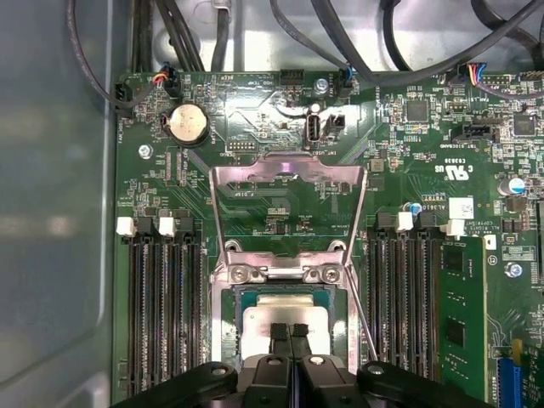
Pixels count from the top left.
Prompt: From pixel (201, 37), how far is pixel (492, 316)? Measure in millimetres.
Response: 225

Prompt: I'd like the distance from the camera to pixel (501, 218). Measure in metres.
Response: 0.178

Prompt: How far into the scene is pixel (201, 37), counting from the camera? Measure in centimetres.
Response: 20.1

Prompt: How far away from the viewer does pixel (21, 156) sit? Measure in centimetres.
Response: 11.6

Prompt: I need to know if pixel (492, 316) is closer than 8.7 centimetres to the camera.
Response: no

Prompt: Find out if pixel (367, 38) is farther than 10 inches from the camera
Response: no

